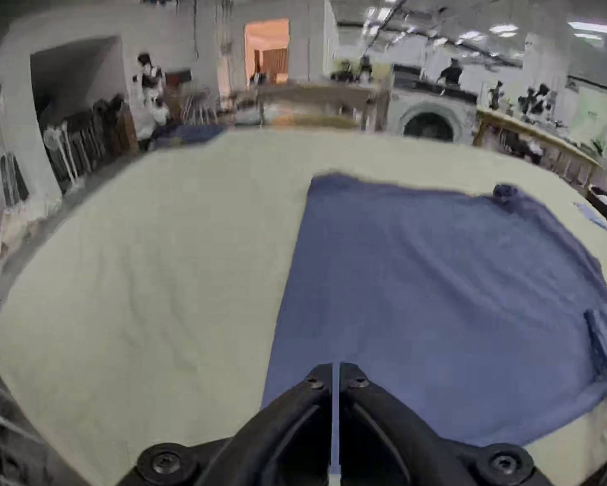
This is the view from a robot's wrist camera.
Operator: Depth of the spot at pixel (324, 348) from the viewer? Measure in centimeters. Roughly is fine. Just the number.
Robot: 21
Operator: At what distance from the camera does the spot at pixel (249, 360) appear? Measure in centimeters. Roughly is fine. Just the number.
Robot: 20
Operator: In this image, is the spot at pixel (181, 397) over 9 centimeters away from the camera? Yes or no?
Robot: Yes
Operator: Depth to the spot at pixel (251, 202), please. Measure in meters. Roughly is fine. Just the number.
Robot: 0.42
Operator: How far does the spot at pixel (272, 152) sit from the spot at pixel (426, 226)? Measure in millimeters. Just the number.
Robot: 476
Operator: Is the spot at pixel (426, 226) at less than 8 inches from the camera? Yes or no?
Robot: No
